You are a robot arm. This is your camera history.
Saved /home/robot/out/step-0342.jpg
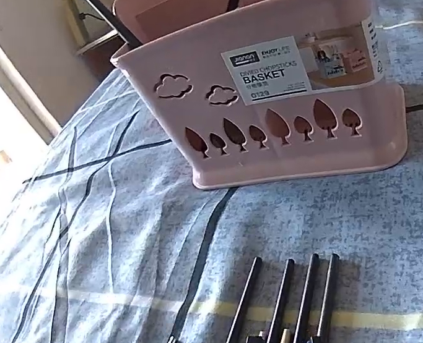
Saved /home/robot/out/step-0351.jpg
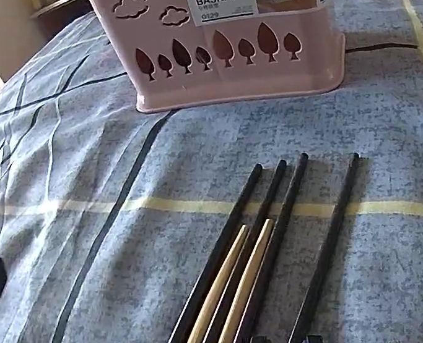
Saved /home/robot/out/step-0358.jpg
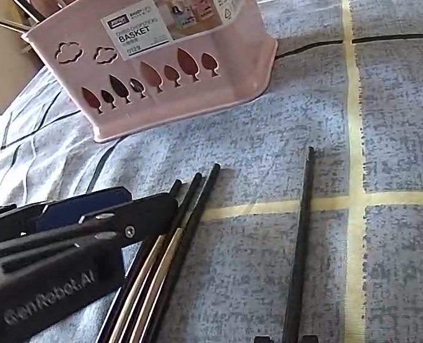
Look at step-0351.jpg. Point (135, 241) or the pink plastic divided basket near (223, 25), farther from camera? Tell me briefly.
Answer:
Looks like the pink plastic divided basket near (223, 25).
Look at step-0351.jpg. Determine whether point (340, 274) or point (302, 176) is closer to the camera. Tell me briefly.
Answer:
point (340, 274)
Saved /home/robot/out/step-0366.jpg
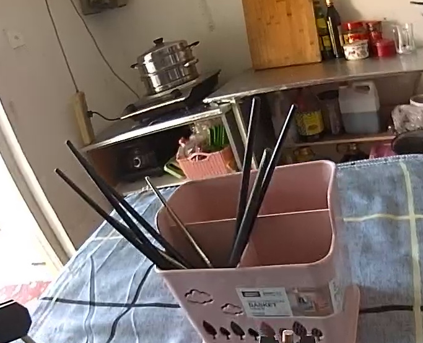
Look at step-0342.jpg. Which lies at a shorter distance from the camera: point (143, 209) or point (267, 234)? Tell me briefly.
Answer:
Point (267, 234) sits closer.
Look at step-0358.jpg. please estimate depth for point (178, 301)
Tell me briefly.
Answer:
I'd say 15 cm.
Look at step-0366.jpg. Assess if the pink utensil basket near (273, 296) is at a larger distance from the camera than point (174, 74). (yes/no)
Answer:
No.
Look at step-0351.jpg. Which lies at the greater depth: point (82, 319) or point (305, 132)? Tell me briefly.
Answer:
It's point (305, 132).
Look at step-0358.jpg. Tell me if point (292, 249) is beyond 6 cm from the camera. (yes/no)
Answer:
Yes.
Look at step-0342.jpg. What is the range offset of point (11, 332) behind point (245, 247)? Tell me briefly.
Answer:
6 cm farther.
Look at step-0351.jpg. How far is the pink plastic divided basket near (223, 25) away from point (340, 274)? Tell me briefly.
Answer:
Around 16 cm.
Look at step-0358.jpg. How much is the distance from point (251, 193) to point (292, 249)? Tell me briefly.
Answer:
Roughly 4 cm.
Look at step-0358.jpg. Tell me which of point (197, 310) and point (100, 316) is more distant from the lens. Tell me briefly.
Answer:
Point (100, 316) is further.
